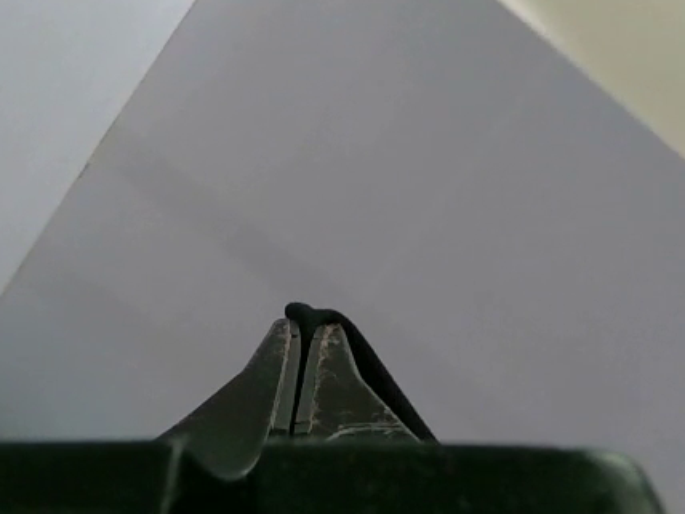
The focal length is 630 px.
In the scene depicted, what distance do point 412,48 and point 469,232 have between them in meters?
0.230

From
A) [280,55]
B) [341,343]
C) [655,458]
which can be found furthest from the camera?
[655,458]

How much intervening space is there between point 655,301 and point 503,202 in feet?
0.793

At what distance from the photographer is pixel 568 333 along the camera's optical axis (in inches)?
32.16

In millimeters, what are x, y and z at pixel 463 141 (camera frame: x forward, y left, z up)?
(752, -144, 137)

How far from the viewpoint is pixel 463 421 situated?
2.780 feet

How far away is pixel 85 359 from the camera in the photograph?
32.59 inches

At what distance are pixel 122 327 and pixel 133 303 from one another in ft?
0.123

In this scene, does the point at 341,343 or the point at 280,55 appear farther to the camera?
the point at 280,55

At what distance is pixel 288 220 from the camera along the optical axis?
0.778 metres

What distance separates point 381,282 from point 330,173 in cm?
15.2

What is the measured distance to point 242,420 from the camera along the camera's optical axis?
0.283 feet

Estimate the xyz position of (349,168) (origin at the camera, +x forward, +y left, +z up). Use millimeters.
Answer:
(761, -8, 106)

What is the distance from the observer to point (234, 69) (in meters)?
0.728

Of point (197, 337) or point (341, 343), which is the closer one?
point (341, 343)

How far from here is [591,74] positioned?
74.4cm

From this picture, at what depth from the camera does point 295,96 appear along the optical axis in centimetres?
73.7
